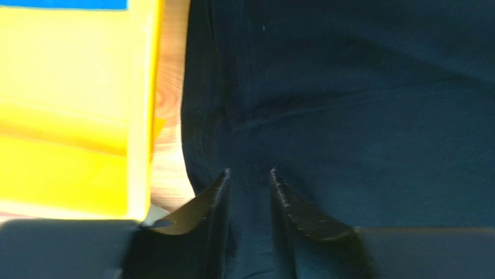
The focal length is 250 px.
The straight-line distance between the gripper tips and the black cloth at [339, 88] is 9.7 cm.
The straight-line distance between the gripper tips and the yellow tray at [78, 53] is 14.3 cm.
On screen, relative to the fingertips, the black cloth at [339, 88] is higher.
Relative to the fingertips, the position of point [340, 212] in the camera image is lower.
